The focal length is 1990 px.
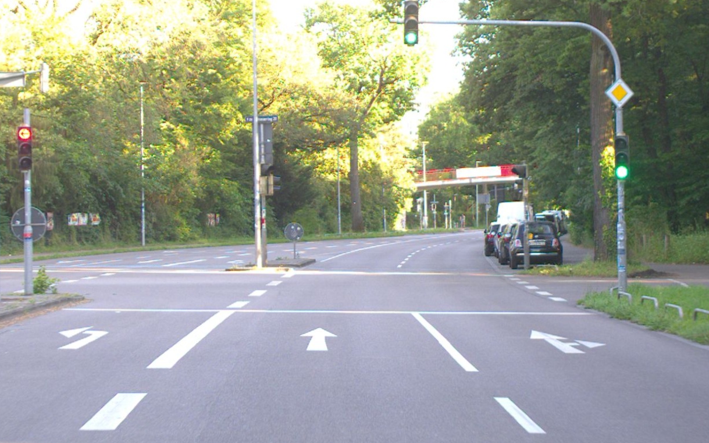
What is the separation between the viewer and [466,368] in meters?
21.0

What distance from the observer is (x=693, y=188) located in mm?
68576

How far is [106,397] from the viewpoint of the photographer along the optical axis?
17.1 m

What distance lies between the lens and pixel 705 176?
6946 centimetres

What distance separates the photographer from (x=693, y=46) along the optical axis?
67.3 metres

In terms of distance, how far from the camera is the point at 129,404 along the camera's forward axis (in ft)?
54.3
